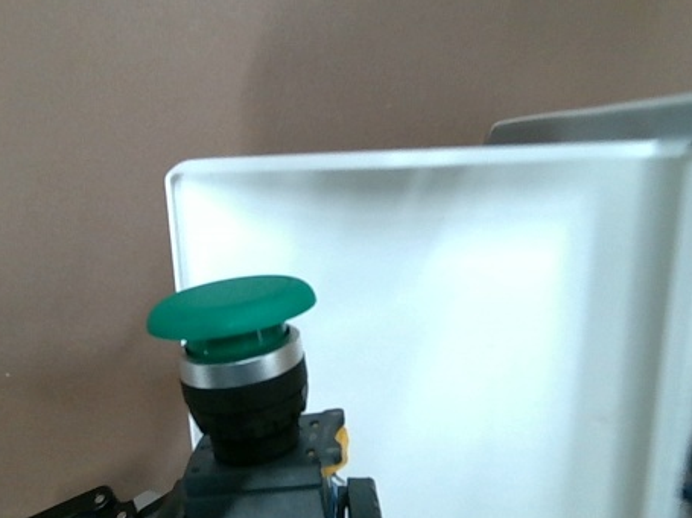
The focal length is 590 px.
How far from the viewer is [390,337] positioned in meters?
0.255

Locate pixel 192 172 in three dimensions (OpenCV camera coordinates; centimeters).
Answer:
(-5.9, -3.3, 22.4)

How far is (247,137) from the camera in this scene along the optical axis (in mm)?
306

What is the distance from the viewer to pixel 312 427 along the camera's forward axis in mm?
145

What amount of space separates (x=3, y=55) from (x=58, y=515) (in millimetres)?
222

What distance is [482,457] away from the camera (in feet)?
0.891

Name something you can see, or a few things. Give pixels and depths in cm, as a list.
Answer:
- green-capped button (234, 310): 12.3 cm

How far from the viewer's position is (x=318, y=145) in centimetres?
31.2

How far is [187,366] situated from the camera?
0.125 m

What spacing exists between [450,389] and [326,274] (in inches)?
3.09

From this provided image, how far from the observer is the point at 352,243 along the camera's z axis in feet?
0.792

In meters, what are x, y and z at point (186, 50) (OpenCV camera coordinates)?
(-0.079, -0.103, 0.293)

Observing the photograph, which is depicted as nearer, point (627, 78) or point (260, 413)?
point (260, 413)

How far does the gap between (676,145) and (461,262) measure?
8.6 centimetres

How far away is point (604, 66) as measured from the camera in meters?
0.326

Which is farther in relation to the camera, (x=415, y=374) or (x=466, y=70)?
(x=466, y=70)

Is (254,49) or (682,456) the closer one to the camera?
(682,456)

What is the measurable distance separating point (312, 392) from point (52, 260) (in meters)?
0.157
